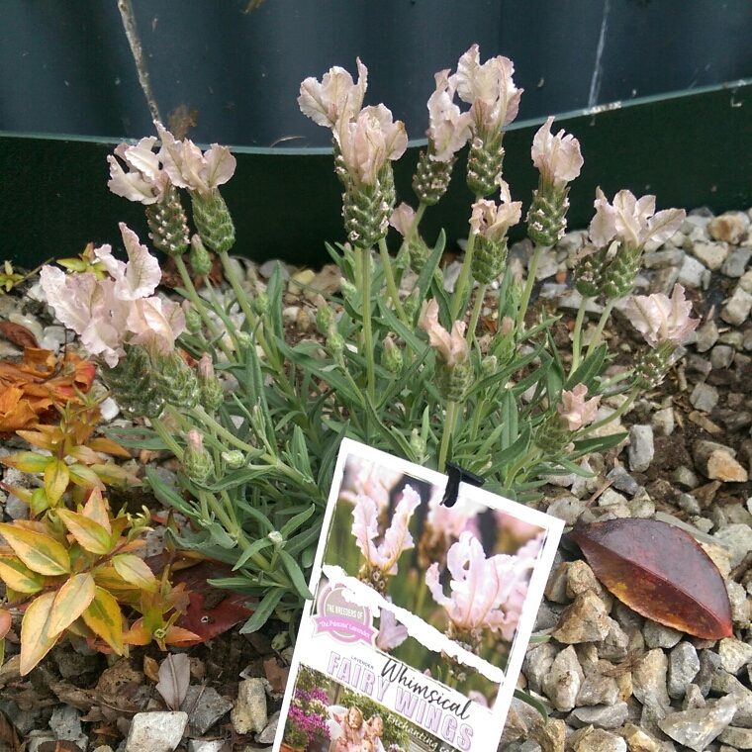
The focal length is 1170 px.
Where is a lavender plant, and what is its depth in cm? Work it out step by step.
Location: (363, 332)
Edges: (121, 402), (680, 224)
Size in the image = sqrt((680 - 121)^2 + (402 - 224)^2) = 587 px
Physical size ≈ 27.4 cm
Depth = focal length * physical size / size in the image = 1170 * 27.4 / 587 = 54.6 cm
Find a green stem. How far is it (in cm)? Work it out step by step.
Location: (368, 318)
Edges: (364, 248), (372, 401)
Size in the image = sqrt((372 - 364)^2 + (401 - 248)^2) = 153 px
Physical size ≈ 6.8 cm
Depth = focal length * physical size / size in the image = 1170 * 6.8 / 153 = 52.0 cm
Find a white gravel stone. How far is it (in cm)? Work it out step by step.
Location: (640, 447)
Edges: (639, 472), (641, 425)
Size in the image = sqrt((641 - 639)^2 + (472 - 425)^2) = 47 px
Physical size ≈ 2.8 cm
Depth = focal length * physical size / size in the image = 1170 * 2.8 / 47 = 69.7 cm
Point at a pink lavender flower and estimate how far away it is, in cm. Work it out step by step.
Location: (116, 303)
Edges: (40, 276), (184, 327)
Size in the image = sqrt((184 - 40)^2 + (327 - 276)^2) = 153 px
Physical size ≈ 5.9 cm
Depth = focal length * physical size / size in the image = 1170 * 5.9 / 153 = 45.1 cm
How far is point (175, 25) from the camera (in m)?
0.724
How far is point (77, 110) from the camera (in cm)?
76.3
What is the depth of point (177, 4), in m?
0.716
